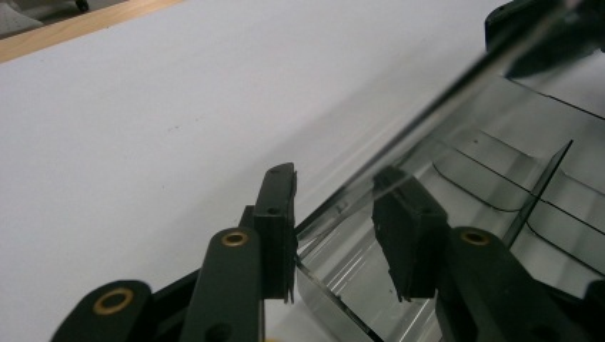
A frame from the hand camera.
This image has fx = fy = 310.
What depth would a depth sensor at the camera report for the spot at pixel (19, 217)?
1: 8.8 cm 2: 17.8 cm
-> 2
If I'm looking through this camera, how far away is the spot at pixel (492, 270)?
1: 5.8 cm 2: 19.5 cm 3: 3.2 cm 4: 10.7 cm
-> 1
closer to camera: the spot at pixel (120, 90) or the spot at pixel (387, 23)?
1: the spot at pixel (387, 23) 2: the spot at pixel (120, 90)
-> 2
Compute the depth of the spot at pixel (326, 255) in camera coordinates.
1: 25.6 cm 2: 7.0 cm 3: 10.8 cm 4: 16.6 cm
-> 4
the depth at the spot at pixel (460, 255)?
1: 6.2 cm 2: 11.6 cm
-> 1
